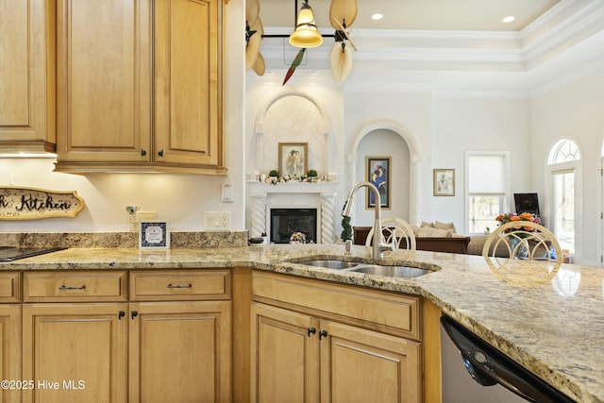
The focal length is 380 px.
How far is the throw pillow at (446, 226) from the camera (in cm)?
646.5
